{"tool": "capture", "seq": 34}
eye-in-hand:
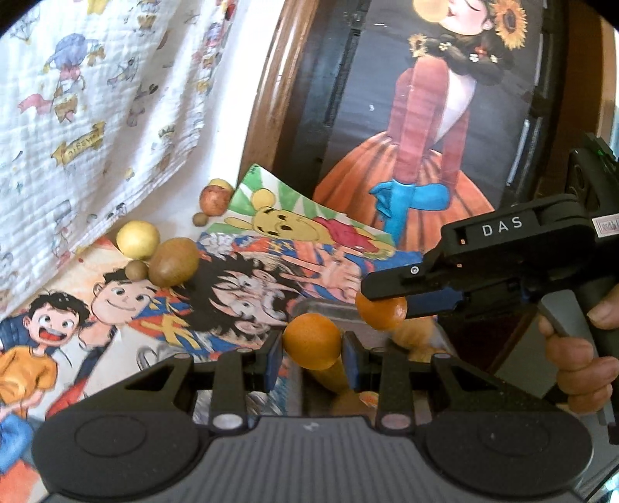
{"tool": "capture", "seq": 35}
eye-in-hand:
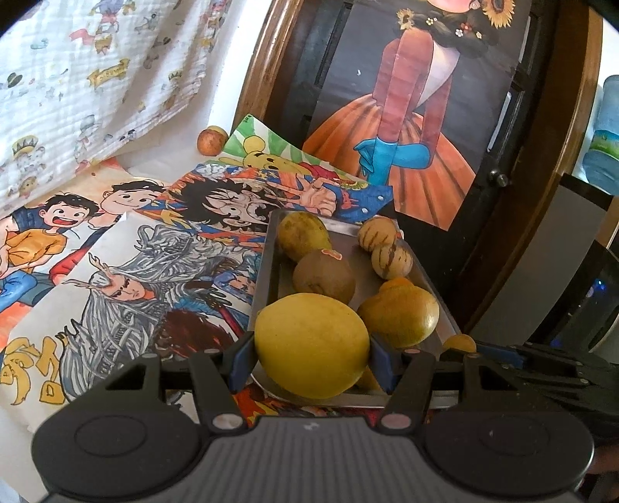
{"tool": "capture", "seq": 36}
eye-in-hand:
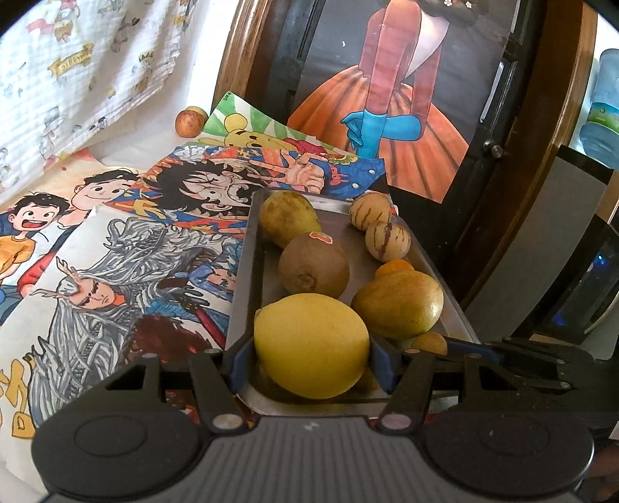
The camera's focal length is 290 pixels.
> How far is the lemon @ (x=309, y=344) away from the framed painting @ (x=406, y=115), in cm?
about 88.4 cm
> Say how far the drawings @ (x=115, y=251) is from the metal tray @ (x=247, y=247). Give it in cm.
about 11.6 cm
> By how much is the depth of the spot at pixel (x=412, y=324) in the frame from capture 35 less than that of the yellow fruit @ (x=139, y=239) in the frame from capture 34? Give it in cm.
10.3 cm
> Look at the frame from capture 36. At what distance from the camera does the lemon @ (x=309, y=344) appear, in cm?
about 12.2 cm
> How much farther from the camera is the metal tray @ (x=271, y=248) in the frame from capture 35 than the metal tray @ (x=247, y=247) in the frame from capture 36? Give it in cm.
5.4 cm
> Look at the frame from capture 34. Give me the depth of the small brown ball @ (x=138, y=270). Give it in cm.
about 29.8 cm
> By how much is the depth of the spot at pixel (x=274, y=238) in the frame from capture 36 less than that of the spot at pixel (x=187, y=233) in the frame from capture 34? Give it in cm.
18.9 cm
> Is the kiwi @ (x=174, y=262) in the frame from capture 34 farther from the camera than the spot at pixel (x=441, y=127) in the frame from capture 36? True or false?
false
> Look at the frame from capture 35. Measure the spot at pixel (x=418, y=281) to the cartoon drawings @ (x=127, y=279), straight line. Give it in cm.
about 31.8 cm
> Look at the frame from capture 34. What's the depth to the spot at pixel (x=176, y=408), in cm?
about 6.0 cm
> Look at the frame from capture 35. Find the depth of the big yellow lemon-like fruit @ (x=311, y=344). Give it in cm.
about 12.2 cm
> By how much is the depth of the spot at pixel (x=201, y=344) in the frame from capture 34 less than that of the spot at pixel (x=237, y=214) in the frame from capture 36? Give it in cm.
6.1 cm
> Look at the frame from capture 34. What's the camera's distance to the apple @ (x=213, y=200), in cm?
about 51.6 cm
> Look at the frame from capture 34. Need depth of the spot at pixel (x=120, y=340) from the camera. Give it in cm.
about 20.8 cm
